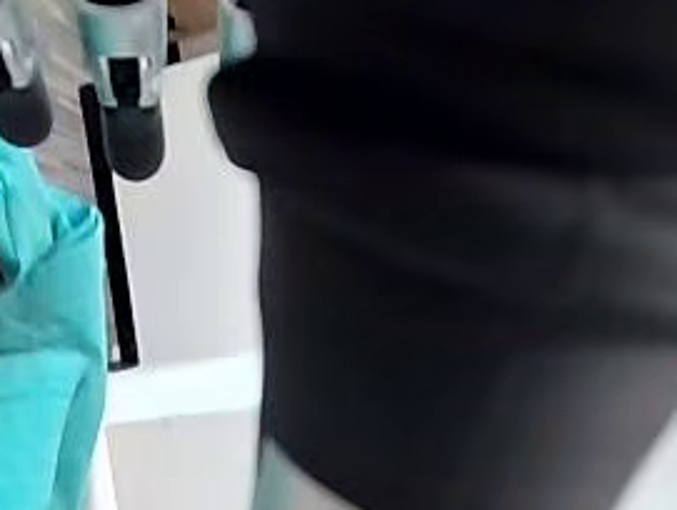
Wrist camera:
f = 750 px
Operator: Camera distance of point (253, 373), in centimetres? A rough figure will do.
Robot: Estimated at 42 cm.
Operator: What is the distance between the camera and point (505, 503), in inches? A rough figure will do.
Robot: The depth is 3 in.
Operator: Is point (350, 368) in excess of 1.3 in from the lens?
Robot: yes
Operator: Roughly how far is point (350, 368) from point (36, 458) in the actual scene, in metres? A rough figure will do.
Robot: approx 0.22 m
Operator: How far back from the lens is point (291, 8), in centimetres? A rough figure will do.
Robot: The camera is 6 cm from point (291, 8).
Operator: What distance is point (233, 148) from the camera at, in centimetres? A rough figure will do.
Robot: Somewhere near 7 cm.
